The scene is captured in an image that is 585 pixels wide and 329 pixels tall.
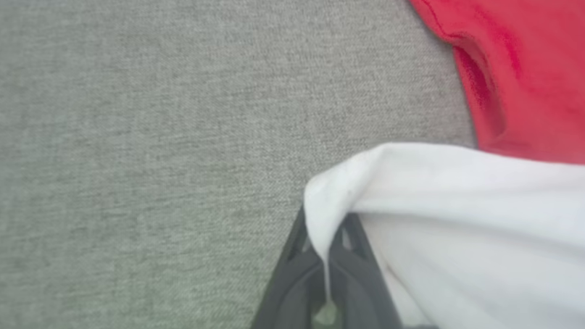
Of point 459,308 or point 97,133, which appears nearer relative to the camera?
point 459,308

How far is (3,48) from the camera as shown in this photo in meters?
0.16

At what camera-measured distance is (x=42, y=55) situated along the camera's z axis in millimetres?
153

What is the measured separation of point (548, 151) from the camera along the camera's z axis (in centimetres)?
11.5

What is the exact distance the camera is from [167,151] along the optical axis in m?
0.13

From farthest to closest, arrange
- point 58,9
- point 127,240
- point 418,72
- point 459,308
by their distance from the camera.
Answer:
point 58,9
point 418,72
point 127,240
point 459,308

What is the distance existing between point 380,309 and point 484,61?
113mm

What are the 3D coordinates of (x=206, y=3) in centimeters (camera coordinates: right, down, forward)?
(-3.6, -6.9, 16.1)

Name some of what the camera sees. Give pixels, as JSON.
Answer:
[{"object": "white sleeve", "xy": [533, 240]}]

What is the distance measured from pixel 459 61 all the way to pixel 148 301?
13.8cm

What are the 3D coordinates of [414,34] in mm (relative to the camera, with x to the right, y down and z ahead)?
(51, -55, 145)

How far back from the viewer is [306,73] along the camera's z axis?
0.455ft

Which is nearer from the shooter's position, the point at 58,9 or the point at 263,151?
the point at 263,151

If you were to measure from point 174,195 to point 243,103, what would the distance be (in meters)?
0.04

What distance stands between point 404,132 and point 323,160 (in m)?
0.03

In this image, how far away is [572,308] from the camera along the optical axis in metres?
0.09

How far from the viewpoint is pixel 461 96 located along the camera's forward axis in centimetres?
12.9

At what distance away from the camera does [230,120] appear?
13.1 centimetres
